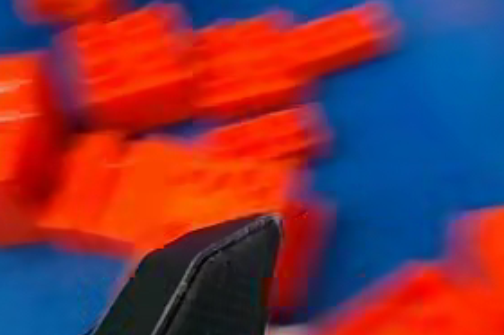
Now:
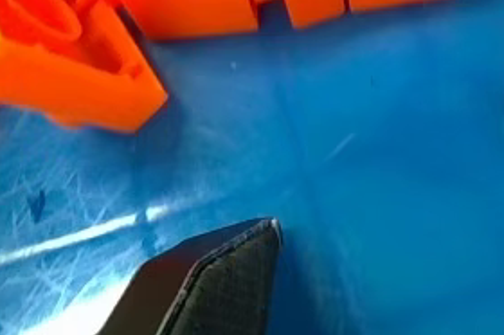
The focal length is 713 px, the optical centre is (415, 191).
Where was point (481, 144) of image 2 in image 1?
hidden
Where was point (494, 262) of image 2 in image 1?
out of view
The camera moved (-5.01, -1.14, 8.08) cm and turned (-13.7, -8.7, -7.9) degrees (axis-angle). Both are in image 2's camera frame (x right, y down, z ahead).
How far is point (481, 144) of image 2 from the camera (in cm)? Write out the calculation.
Match in image 1: hidden, so can't triangulate
Depth ≈ 11.2 cm
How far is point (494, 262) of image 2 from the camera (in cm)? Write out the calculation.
Match in image 1: out of view, so can't triangulate
Depth ≈ 10.5 cm
